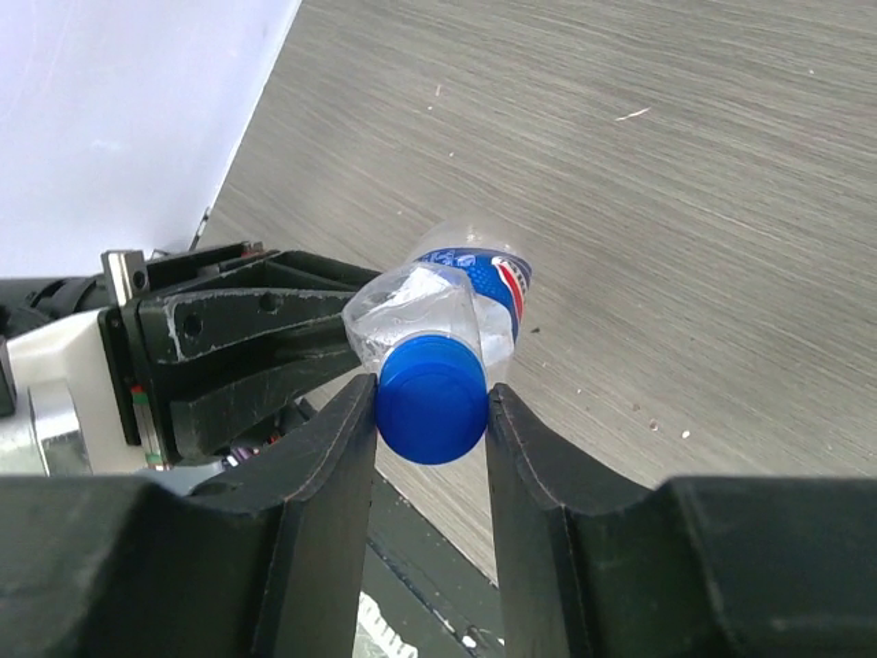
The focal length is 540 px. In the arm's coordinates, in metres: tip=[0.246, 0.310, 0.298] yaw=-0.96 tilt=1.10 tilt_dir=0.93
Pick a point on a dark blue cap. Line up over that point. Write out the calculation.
Dark blue cap: pixel (432, 395)
Where the gripper would land: (430, 393)
Error right in the picture ≈ 0.009 m
Error up in the picture ≈ 0.000 m
Picture right, in the arm's axes = (cos(yaw), sin(yaw)) = (cos(-0.96), sin(-0.96)) = (0.574, -0.819)
Picture up, in the arm's axes = (-sin(yaw), cos(yaw)) = (0.819, 0.574)
Move = error right * picture right + error up * picture up = 0.009 * (0.574, -0.819) + 0.000 * (0.819, 0.574) = (0.005, -0.007) m
New position = tip + move = (0.246, 0.310) + (0.005, -0.007) = (0.251, 0.303) m
Length of the move = sqrt(0.005^2 + (-0.007)^2) = 0.009 m
Lined up before moving (within 0.02 m)? 0.009 < 0.02, so yes
